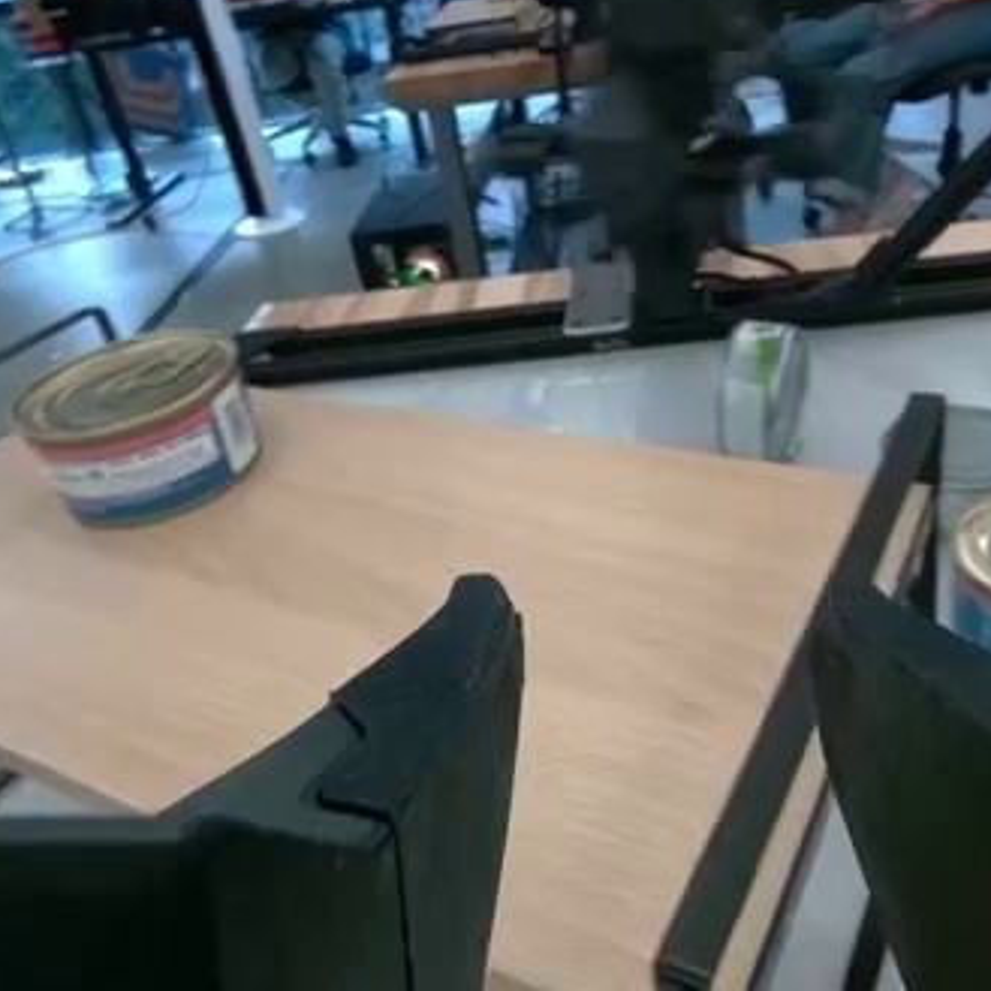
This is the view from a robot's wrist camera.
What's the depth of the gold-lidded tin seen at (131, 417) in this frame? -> 13.8 inches
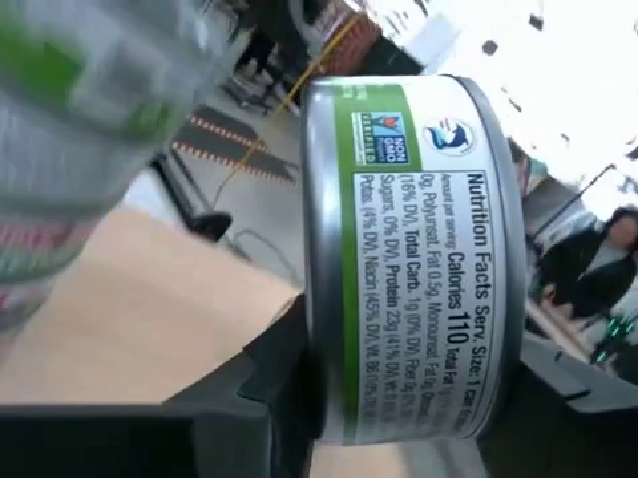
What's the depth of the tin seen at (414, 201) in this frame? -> 2.8 inches
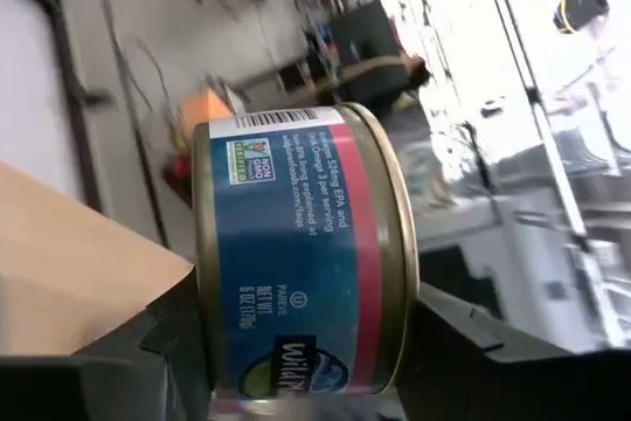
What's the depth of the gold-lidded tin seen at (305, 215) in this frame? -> 3.2 inches
